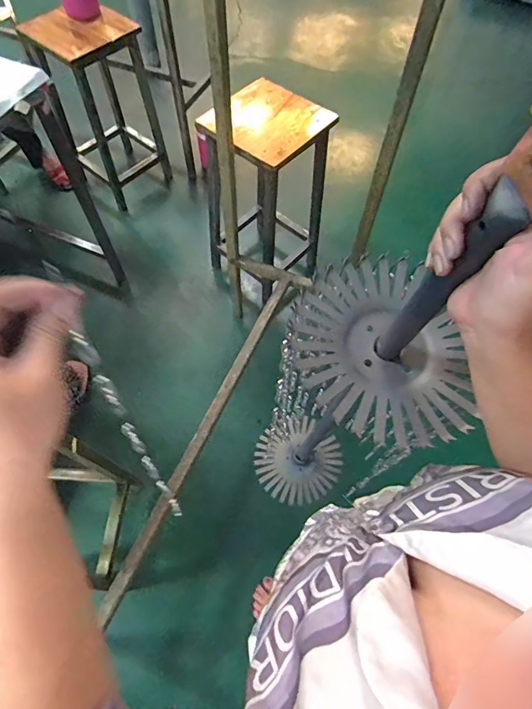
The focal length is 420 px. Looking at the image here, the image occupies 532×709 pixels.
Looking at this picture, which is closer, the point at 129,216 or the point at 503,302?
the point at 503,302

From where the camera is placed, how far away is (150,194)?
2.060m

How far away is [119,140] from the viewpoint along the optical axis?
6.741 ft

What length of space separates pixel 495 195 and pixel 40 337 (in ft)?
0.910

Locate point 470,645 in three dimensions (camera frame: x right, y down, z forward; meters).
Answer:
(0.109, 0.155, 0.225)

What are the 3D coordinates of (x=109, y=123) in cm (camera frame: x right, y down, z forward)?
(-72.0, -106.6, 194.8)

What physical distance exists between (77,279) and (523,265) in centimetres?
174.6

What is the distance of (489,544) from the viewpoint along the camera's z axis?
25.6 centimetres

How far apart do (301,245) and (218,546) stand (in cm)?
115.9

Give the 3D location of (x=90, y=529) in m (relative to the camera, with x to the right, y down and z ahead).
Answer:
(-0.505, 0.503, 1.215)

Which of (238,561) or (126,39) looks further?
(126,39)

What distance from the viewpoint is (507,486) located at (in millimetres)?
301

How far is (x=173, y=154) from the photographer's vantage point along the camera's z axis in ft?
6.519

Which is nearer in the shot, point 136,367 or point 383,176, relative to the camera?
point 383,176

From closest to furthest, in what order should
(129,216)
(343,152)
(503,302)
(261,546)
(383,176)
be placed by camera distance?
(503,302) < (383,176) < (261,546) < (129,216) < (343,152)

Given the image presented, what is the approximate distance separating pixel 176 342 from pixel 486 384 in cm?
146.2

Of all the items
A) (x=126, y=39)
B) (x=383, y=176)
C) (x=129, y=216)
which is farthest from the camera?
(x=129, y=216)

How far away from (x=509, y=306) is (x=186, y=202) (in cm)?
207.4

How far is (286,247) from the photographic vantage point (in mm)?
1722

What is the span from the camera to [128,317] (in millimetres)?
1678

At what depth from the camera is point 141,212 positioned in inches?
81.45

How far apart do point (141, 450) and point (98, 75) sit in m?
1.905

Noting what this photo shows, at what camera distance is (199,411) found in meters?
1.694
